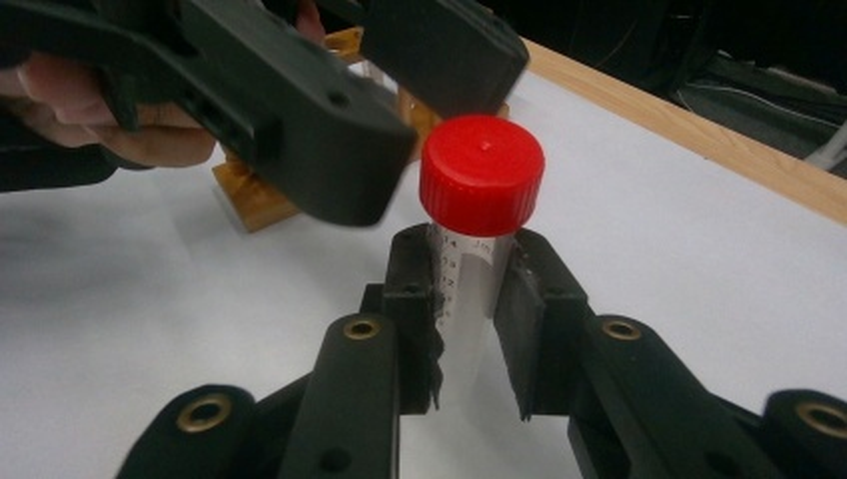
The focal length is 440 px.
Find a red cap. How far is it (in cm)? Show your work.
Pixel: (484, 154)
Endpoints: (422, 172), (540, 180)
Size in the image = √((540 − 422)² + (180 − 172)²) = 118 px
Physical size ≈ 1.6 cm
Depth = focal length × physical size ÷ size in the image = 440 × 1.6 ÷ 118 = 6.0 cm
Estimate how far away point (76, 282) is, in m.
0.266
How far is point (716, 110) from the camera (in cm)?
157.1
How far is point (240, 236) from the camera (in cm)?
29.2
